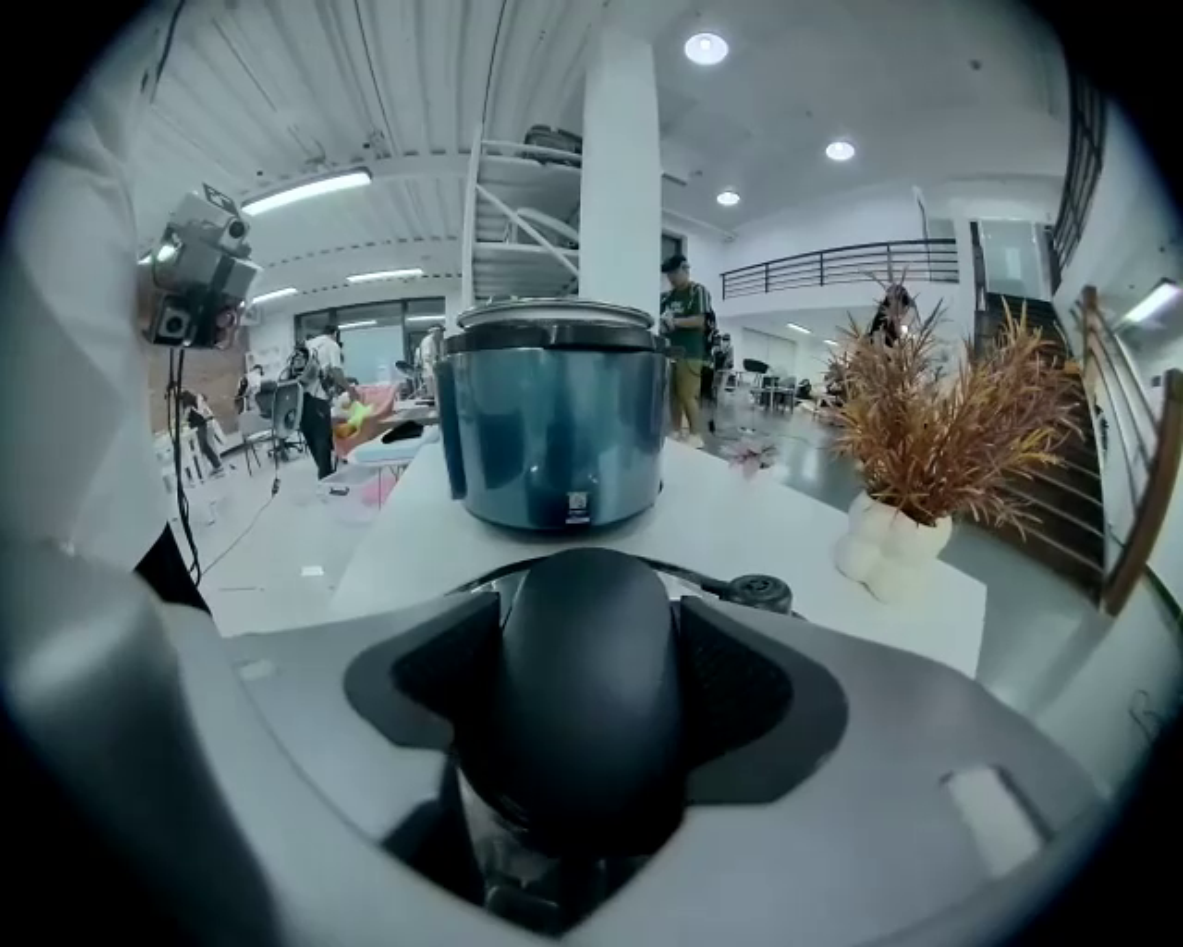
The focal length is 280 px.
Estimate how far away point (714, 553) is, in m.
0.254
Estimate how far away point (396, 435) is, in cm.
91.5
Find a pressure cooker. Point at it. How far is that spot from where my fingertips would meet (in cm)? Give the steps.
Where the fingertips would meet: at (574, 594), depth ≈ 10.7 cm
Pressure cooker: at (551, 389), depth ≈ 20.6 cm
Forward = object depth - fingertip depth = 20.6 - 10.7 = 9.9 cm
Right of the fingertips ≈ -2.3 cm
Down from the fingertips ≈ -10.9 cm
Total distance = √(forward² + right² + down²) = √(9.9² + (-2.3)² + (-10.9)²) = 14.9 cm
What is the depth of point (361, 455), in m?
0.799
